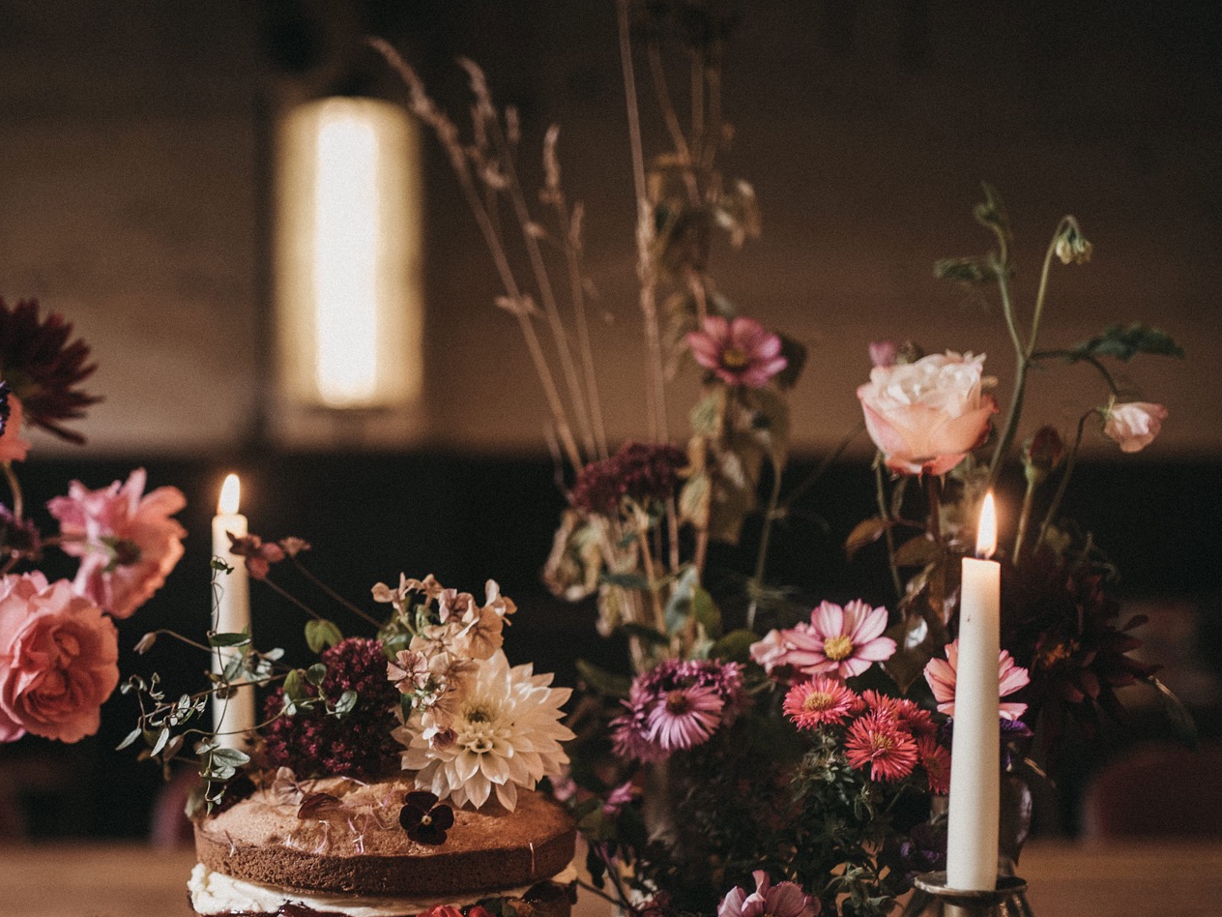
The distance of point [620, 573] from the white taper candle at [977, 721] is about 0.342 meters.
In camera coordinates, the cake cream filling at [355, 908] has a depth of 1.148 meters.
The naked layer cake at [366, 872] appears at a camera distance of 1.142 meters.
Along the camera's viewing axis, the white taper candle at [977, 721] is 1.055 meters out.
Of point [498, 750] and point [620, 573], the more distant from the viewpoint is point [620, 573].
